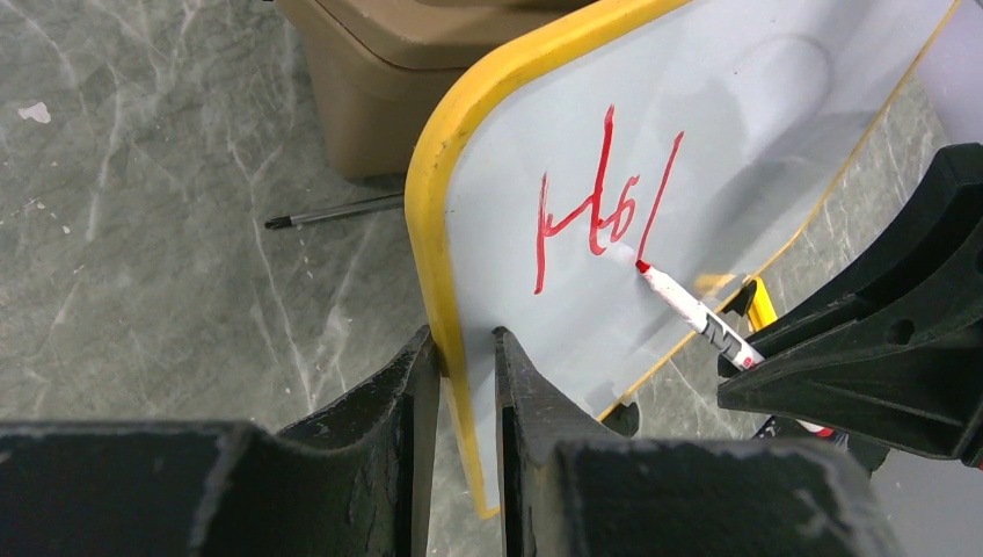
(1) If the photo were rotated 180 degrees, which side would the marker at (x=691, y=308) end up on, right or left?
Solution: left
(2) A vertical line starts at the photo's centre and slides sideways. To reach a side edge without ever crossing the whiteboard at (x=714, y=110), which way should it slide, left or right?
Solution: left
